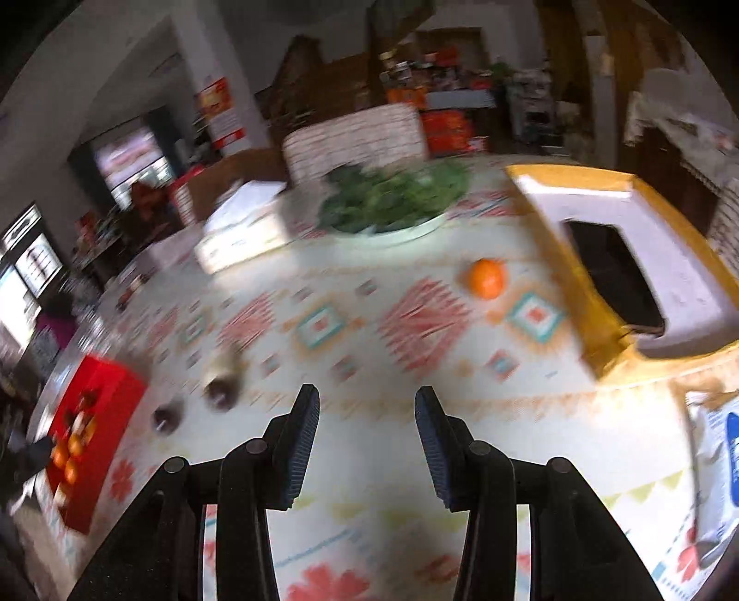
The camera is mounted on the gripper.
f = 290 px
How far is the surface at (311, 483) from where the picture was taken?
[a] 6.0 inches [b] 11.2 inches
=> [a]
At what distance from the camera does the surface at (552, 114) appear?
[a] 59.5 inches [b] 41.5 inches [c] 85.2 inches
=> [c]
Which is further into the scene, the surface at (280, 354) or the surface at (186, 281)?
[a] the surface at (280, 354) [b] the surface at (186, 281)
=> [b]
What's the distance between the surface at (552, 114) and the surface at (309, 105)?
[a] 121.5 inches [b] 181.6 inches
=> [a]
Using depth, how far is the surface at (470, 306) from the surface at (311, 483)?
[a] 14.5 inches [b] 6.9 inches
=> [b]
